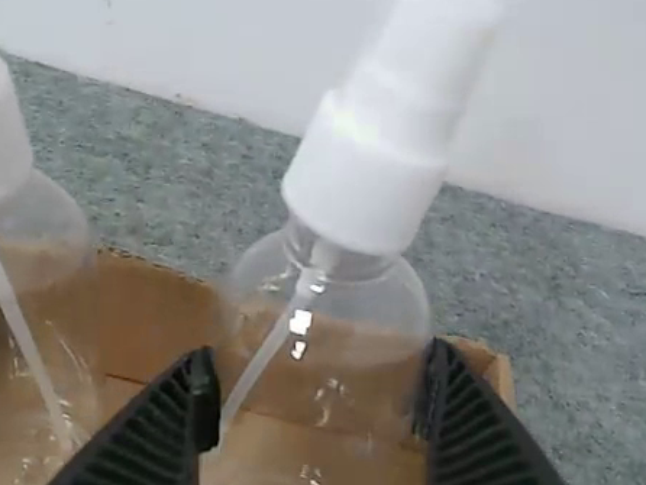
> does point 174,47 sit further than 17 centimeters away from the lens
yes
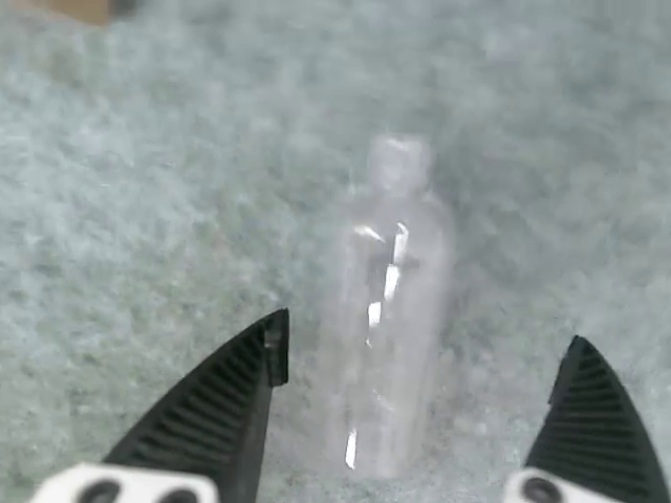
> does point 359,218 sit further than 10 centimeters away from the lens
yes
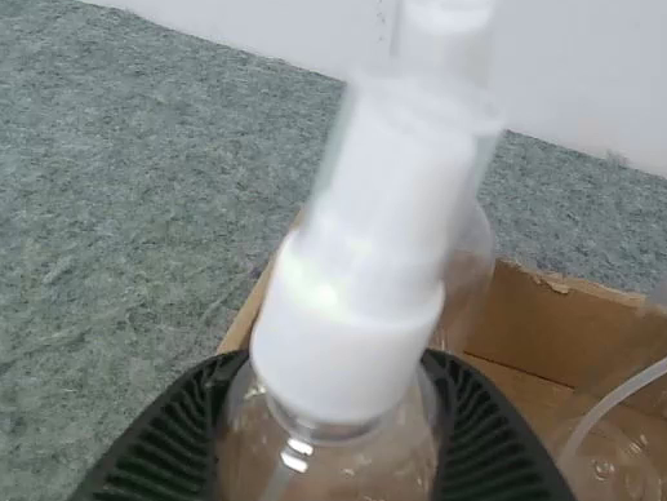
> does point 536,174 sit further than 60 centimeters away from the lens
no
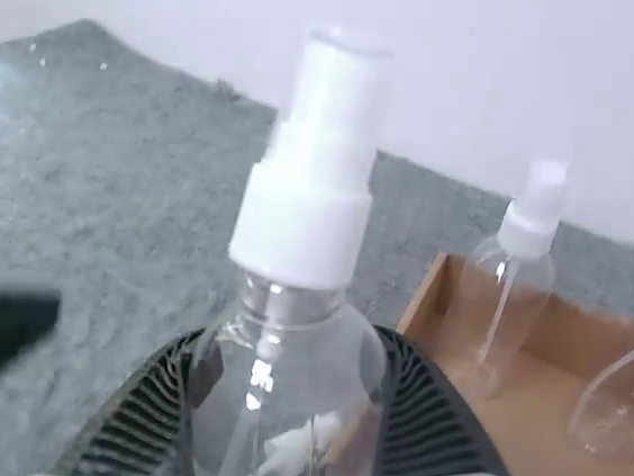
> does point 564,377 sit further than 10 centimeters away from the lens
yes
